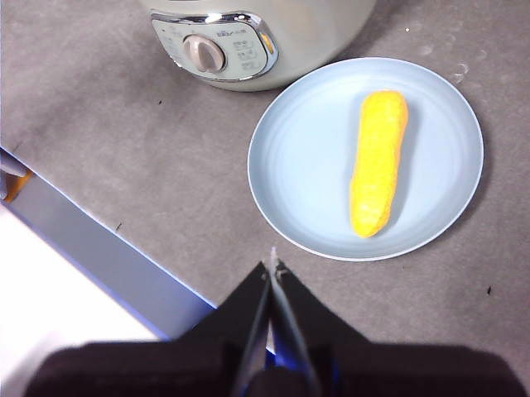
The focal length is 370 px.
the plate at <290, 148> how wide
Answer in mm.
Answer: About 198 mm
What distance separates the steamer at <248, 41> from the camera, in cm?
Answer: About 31.5 cm
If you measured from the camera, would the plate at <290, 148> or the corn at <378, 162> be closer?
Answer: The corn
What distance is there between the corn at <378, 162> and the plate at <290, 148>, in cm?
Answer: About 9.4 cm
